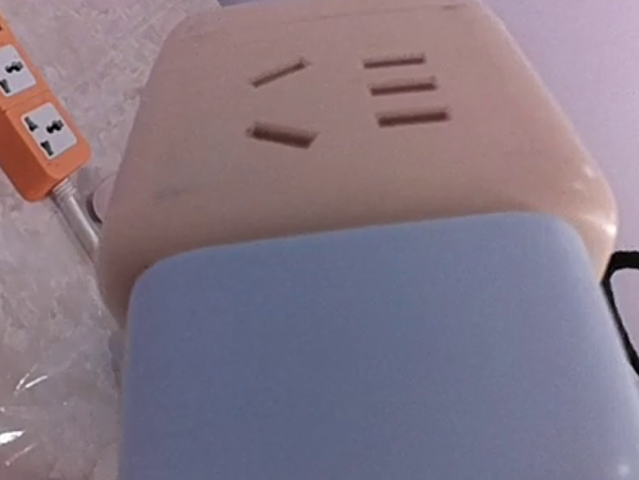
**Is point (x=182, y=205) nearer than 5 inches to the camera or not?**
Yes.

**Is point (x=230, y=189) nearer to the camera than point (x=95, y=64), or the other way round?**
Point (x=230, y=189).

**Estimate the true distance between point (x=230, y=189) and point (x=462, y=189). Round it.**
Roughly 1 inch.

